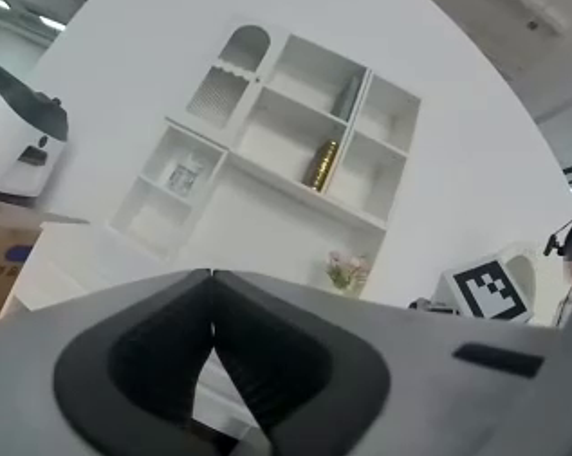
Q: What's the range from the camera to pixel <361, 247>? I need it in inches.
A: 49.2 in.
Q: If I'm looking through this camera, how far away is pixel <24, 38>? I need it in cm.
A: 252.2 cm.
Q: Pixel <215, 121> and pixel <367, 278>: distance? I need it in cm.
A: 85.5 cm.
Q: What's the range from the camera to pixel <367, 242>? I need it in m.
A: 1.222 m.
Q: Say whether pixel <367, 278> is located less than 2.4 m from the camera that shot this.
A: Yes.
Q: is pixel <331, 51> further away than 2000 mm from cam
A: No.
